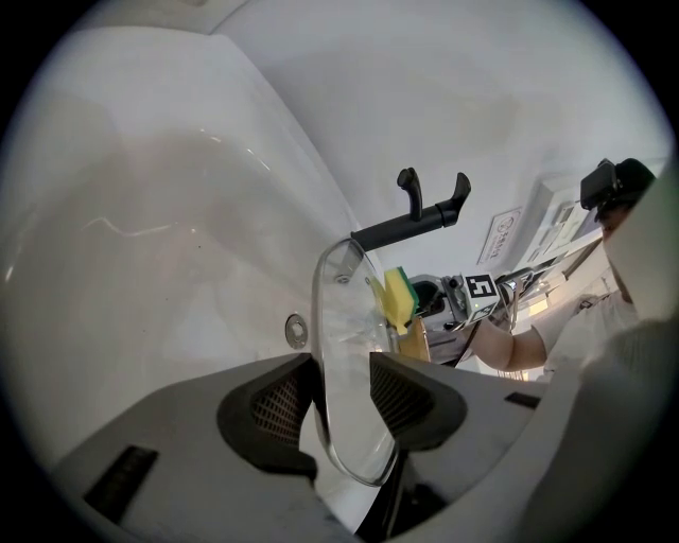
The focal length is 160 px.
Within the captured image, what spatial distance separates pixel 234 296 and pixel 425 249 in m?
0.476

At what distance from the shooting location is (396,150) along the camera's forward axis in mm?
230

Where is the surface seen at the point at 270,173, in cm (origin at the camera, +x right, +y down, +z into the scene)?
(-6.4, -9.2, 12.8)

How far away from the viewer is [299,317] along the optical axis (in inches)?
8.98

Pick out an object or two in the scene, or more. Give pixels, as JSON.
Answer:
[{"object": "lid", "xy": [346, 351]}, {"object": "white basin wall", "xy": [158, 244]}]

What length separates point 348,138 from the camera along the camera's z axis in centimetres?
21.1

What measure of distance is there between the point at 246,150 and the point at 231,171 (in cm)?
2.3

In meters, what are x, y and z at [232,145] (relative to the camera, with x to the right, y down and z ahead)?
(-0.082, -0.098, 0.090)

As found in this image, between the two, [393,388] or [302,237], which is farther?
[302,237]

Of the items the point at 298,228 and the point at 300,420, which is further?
the point at 298,228

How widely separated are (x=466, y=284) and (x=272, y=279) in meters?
0.334

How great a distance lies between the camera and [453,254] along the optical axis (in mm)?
464

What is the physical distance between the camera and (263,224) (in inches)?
5.81

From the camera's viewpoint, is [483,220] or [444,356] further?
[444,356]

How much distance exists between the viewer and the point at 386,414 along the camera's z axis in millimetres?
71

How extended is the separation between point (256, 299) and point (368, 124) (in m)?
0.296

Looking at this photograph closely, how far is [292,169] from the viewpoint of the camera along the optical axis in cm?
15.7

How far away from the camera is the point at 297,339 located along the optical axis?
0.211m
